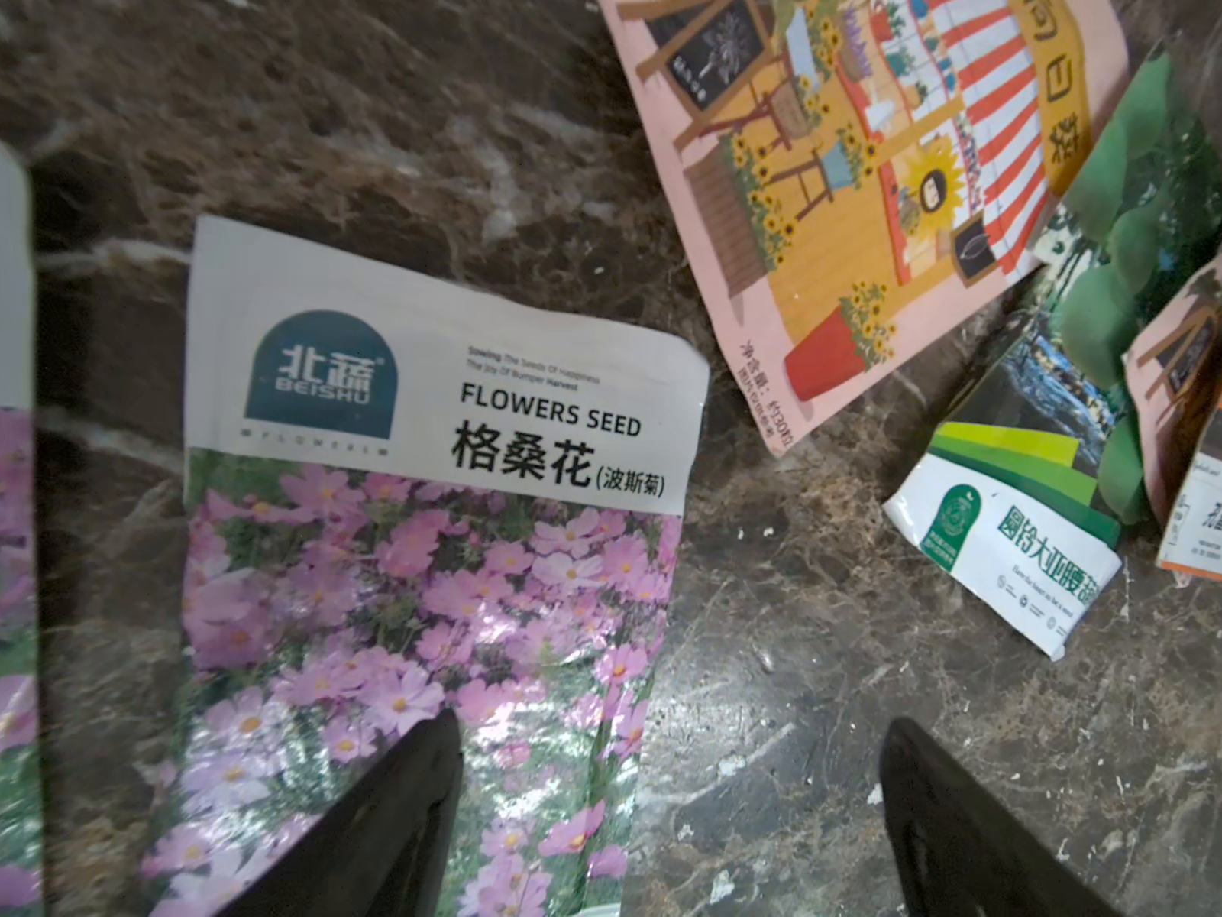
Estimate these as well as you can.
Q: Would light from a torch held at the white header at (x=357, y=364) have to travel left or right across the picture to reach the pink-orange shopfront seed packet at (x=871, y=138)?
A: Right
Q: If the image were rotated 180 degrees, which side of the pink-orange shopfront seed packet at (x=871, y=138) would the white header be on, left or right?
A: Right
